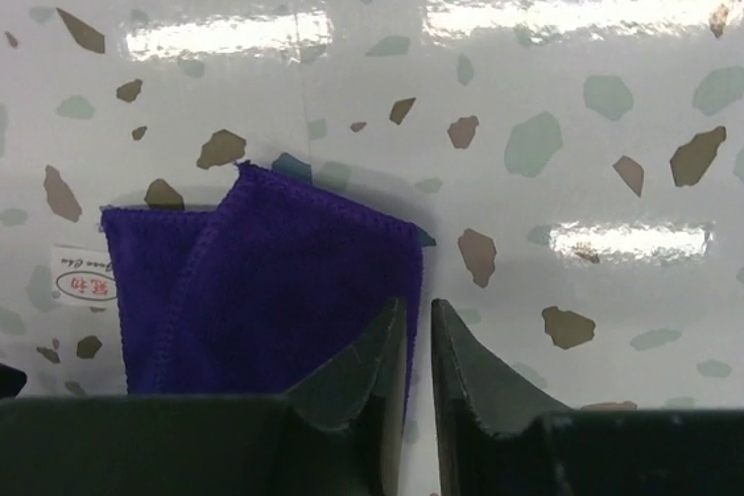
- approach-axis distance from the jaw tips to the purple towel at column 246, row 293: 1.7 centimetres.
- TCP lateral offset to the white care label at column 82, row 273: 12.8 centimetres to the left.
